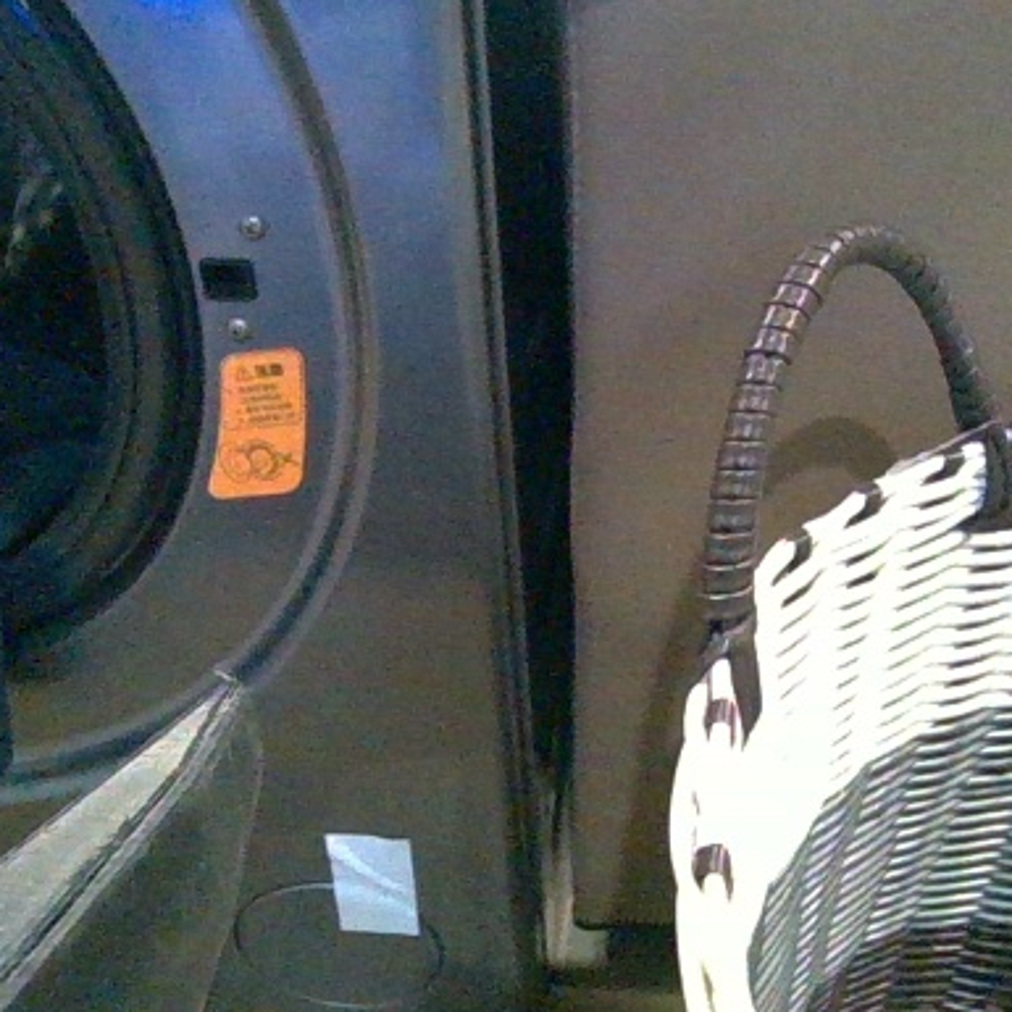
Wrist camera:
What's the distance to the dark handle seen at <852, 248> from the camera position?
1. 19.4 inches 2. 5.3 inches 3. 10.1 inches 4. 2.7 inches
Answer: 3
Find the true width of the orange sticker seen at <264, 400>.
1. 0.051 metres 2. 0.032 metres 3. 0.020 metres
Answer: 2
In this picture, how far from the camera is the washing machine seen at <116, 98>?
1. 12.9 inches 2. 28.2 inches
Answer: 1
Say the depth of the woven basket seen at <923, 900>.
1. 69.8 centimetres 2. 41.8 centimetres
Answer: 2
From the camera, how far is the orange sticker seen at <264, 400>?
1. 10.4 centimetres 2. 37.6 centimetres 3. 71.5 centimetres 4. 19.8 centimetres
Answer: 2
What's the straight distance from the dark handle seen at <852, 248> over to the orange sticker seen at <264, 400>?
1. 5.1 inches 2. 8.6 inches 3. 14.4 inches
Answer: 2
